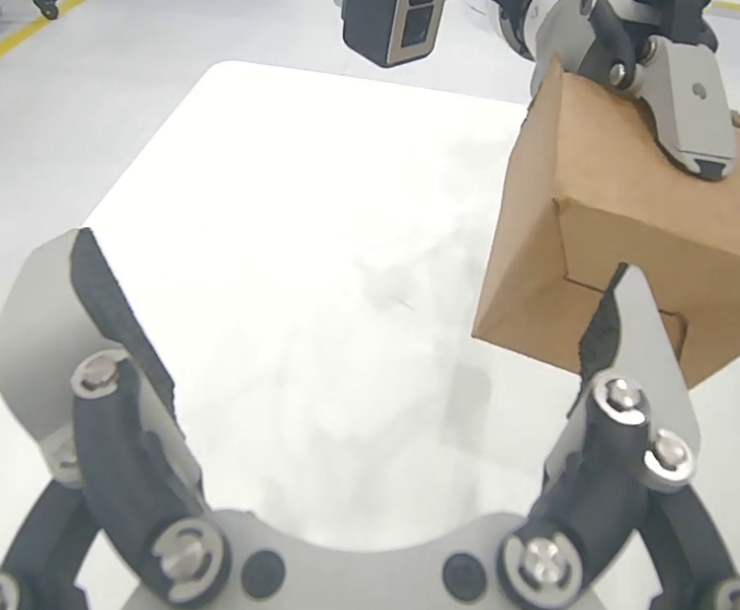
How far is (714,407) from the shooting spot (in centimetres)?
35.7

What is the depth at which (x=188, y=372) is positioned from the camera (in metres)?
0.340

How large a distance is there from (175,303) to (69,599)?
321 millimetres

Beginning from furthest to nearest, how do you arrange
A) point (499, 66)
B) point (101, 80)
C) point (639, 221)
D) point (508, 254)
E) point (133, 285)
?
point (499, 66) > point (101, 80) > point (133, 285) > point (508, 254) > point (639, 221)

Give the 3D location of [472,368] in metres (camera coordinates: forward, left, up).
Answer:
(0.357, -0.075, -0.046)

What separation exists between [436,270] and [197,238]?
0.212 meters

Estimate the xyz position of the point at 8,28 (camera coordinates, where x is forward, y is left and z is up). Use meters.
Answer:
(1.878, 1.615, 1.217)

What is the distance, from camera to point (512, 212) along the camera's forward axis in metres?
0.175

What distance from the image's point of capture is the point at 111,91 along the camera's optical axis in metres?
1.596

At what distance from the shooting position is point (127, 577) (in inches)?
10.42

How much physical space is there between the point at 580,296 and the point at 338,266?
0.270 m

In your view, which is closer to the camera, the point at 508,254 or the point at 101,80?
the point at 508,254

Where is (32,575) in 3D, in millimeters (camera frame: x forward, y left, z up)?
(70, 49, -40)

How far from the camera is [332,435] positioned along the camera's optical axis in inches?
12.68

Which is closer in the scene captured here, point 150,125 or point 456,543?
point 456,543

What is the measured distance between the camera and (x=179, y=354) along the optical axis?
0.347 m

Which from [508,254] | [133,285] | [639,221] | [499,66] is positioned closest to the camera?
[639,221]

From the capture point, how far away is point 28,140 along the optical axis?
4.647ft

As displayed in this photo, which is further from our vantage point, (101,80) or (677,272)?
(101,80)

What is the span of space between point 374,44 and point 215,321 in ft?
0.808

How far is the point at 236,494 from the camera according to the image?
0.295 meters

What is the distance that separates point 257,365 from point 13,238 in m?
1.202

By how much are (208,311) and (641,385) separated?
33.2 cm
